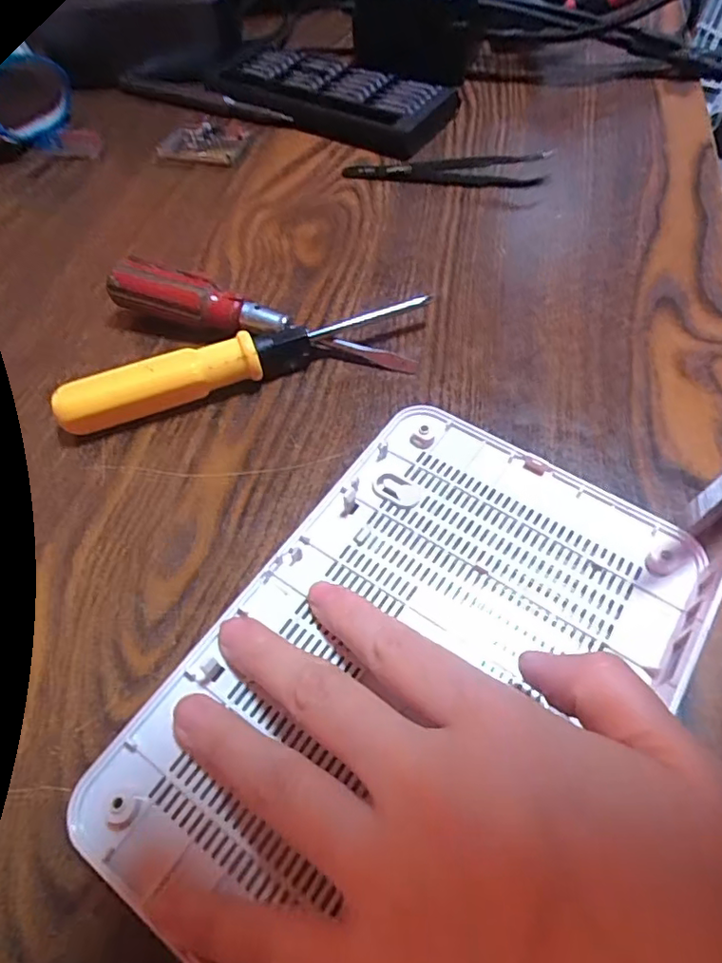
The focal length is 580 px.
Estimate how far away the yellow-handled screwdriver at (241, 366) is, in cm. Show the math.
Edges: (54, 417), (430, 301)
True size parallel to the image plane ≈ 16.4 cm
Apparent size = √((430 - 54)² + (417 - 301)²) = 393 px
Depth = focal length · true size / apparent size = 580 · 16.4 / 393 = 24.2 cm
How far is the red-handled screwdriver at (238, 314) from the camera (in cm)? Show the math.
Edges: (108, 277), (415, 369)
True size parallel to the image plane ≈ 13.8 cm
Apparent size = √((415 - 108)² + (369 - 277)²) = 320 px
Depth = focal length · true size / apparent size = 580 · 13.8 / 320 = 25.0 cm
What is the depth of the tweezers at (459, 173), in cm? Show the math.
Edges: (342, 170), (550, 158)
True size parallel to the image plane ≈ 11.5 cm
Apparent size = √((550 - 342)² + (170 - 158)²) = 208 px
Depth = focal length · true size / apparent size = 580 · 11.5 / 208 = 32.1 cm
